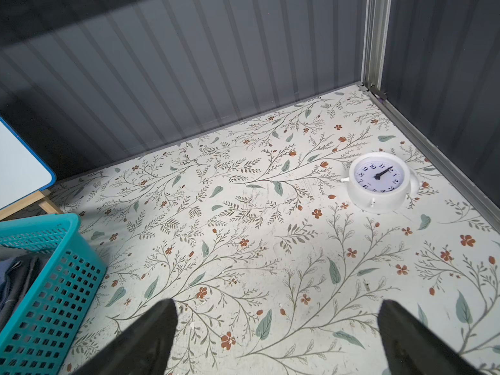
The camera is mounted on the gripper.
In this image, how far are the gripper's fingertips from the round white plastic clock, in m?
0.290

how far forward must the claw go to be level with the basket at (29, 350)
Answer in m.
0.087

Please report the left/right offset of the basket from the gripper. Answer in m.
left: 0.306

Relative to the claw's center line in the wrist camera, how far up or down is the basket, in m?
down: 0.194

